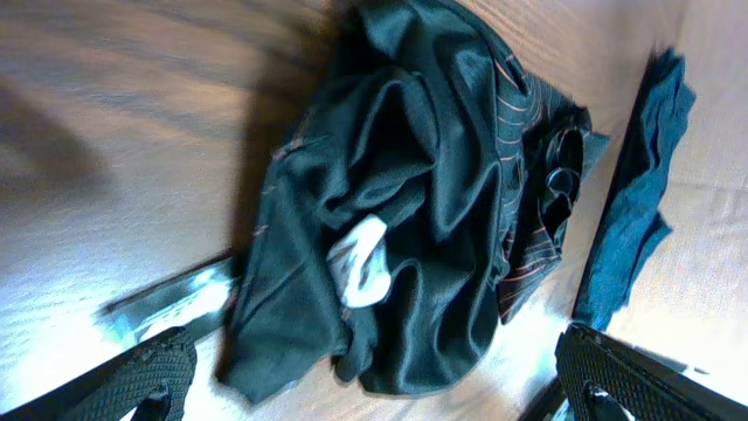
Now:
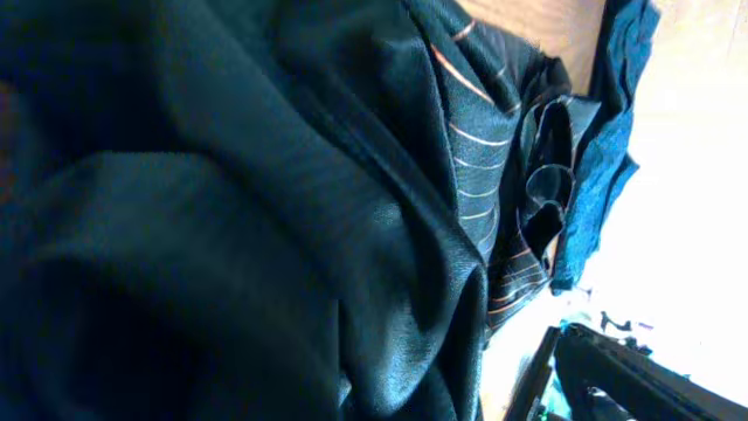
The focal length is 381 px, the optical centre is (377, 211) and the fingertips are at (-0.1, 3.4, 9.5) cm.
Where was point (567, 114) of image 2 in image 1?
[581, 138]
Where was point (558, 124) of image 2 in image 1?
[574, 147]
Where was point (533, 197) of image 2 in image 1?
[551, 188]
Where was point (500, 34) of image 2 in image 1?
[539, 82]
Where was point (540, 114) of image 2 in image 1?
[561, 136]
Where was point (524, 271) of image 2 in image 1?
[539, 246]
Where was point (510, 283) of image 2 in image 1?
[528, 255]
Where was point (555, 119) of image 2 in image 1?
[572, 142]
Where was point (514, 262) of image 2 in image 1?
[533, 237]
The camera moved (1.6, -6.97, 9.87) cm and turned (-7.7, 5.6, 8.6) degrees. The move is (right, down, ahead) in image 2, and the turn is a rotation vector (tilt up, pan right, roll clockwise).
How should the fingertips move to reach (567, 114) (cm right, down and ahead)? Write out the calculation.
In image 1: (581, 138)
Lens distortion: small
Corrected for the turn = (581, 138) rotated by (7.7, -5.6, -8.6) degrees = (526, 61)
Parallax in y = 61 − 114 = -53 px
Pixels from centre = 61 − 211 = -150 px
Depth = (focal length × move down − pixels from centre × move ahead) / parallax = (381 × (-6.97) − (-150) × 9.87) / (-53) = (-2655.57 − (-1480.5)) / (-53) = -1175.07 / (-53) = 22.2 cm
Right of the camera = (x − centre x) × depth / focal length = (567 − 377) × 22.2 / 381 = 11.1 cm
Down from the camera = (y − centre y) × depth / focal length = (114 − 211) × 22.2 / 381 = -5.7 cm
From the fingertips = (right, down, depth) − fingertips = (11.1, -5.7, 22.2) − (-0.1, 3.4, 9.5) = (11.2, -9.1, 12.7) cm
Between the fingers? no
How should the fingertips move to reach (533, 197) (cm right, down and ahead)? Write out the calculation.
In image 1: (551, 188)
Lens distortion: small
Corrected for the turn = (551, 188) rotated by (7.7, -5.6, -8.6) degrees = (502, 115)
Parallax in y = 115 − 197 = -82 px
Pixels from centre = 115 − 211 = -96 px
Depth = (focal length × move down − pixels from centre × move ahead) / parallax = (381 × (-6.97) − (-96) × 9.87) / (-82) = (-2655.57 − (-947.52)) / (-82) = -1708.05 / (-82) = 20.8 cm
Right of the camera = (x − centre x) × depth / focal length = (533 − 377) × 20.8 / 381 = 8.5 cm
Down from the camera = (y − centre y) × depth / focal length = (197 − 211) × 20.8 / 381 = -0.8 cm
From the fingertips = (right, down, depth) − fingertips = (8.5, -0.8, 20.8) − (-0.1, 3.4, 9.5) = (8.6, -4.2, 11.3) cm
Between the fingers? no
